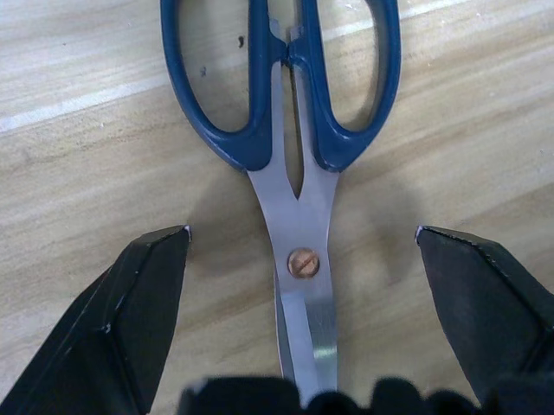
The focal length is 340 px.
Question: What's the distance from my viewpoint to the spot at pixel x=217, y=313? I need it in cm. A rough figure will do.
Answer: 11 cm.

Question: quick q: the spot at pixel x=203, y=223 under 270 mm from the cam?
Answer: Yes.

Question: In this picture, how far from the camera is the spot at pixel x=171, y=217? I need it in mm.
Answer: Around 108 mm.

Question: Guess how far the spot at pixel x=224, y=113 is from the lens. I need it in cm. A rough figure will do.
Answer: It's about 11 cm away.

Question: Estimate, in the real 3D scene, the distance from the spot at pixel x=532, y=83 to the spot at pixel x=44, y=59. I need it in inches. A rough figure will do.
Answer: That's roughly 7 in.

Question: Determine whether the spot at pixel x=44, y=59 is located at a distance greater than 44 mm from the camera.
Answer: Yes.

